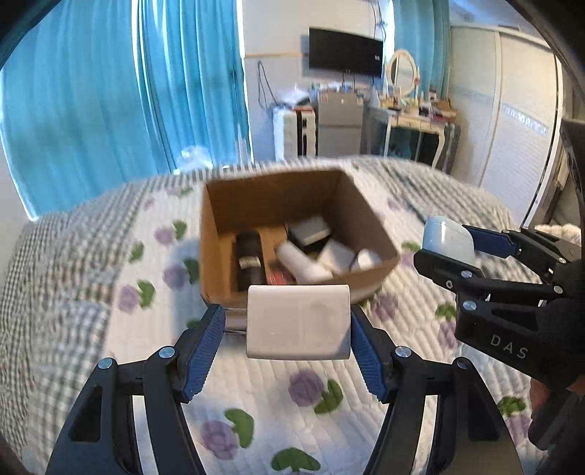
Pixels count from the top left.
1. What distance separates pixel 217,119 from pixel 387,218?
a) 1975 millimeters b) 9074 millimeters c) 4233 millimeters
a)
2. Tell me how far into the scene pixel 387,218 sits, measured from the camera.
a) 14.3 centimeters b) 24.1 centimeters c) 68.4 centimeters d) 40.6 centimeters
d)
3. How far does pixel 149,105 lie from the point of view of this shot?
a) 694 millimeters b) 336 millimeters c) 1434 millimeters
c)
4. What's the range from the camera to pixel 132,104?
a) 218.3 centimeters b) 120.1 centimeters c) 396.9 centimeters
b)
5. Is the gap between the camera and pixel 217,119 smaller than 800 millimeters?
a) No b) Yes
a)
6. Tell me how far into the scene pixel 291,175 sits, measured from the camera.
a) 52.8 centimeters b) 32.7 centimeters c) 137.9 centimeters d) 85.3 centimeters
b)
